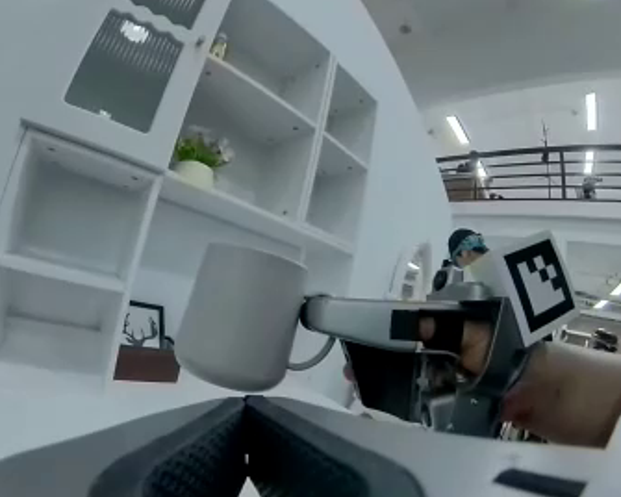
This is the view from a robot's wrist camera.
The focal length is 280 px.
In this picture, how far from the camera is the cup? [inches] Leave out the unit.
Answer:
6.9
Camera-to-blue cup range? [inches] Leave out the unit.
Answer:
not visible
